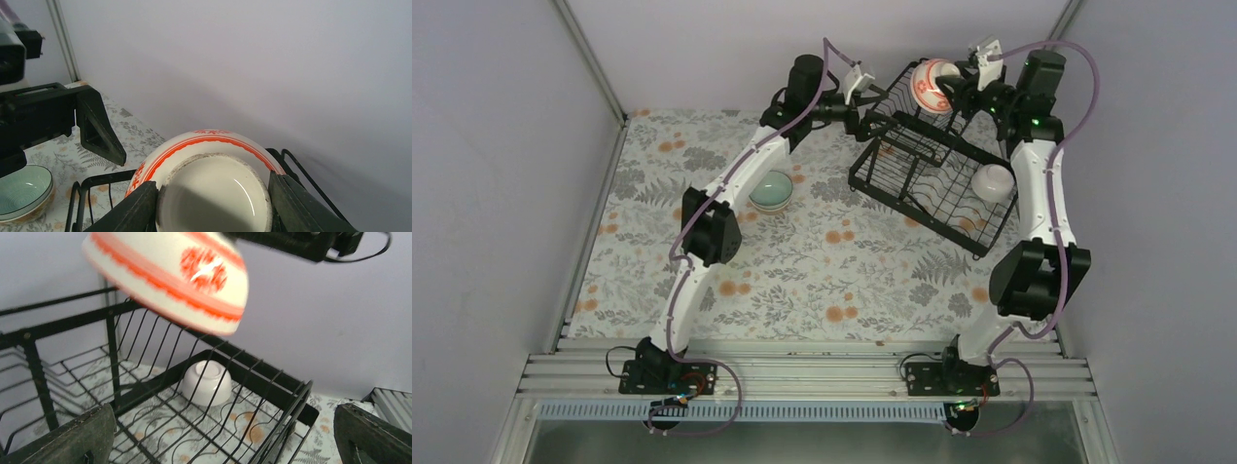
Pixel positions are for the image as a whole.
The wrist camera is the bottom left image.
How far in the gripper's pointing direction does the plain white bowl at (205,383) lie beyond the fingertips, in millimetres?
311

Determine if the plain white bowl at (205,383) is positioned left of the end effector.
Yes

